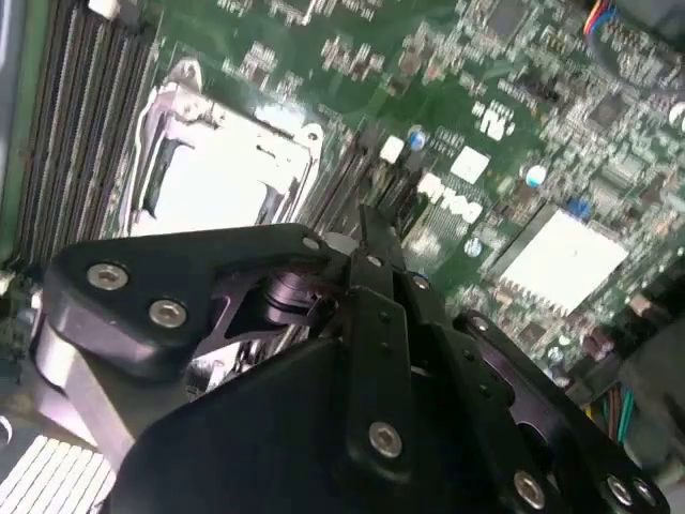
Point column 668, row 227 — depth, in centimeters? Its depth is about 19.8 cm.
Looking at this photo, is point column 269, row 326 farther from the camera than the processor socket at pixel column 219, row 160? nope
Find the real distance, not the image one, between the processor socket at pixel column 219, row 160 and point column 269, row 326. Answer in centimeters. My estimate is 10.1 cm.
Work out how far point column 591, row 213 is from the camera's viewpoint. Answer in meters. Approximately 0.195 m.
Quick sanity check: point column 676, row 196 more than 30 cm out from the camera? nope
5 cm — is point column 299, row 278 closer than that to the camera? nope
